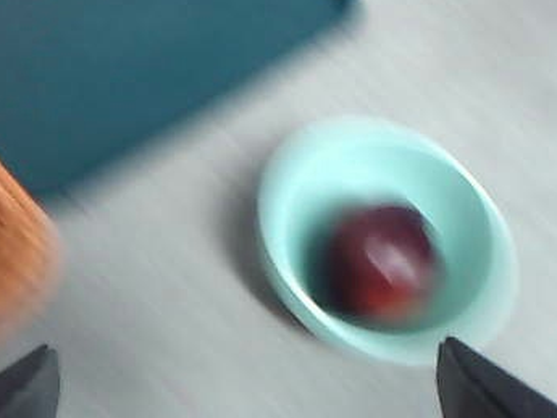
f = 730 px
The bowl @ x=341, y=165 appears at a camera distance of 15.6 in.
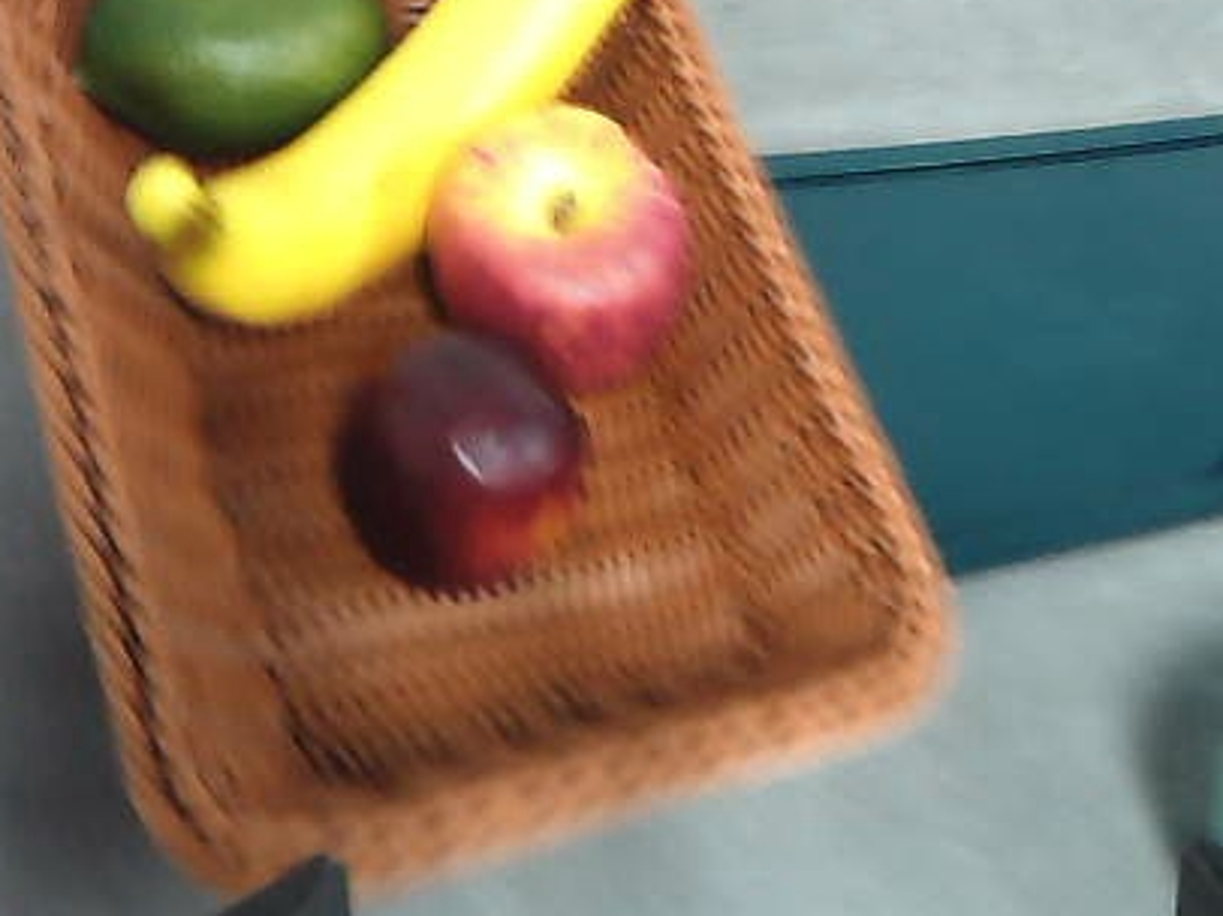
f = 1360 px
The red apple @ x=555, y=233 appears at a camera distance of 13.9 in.
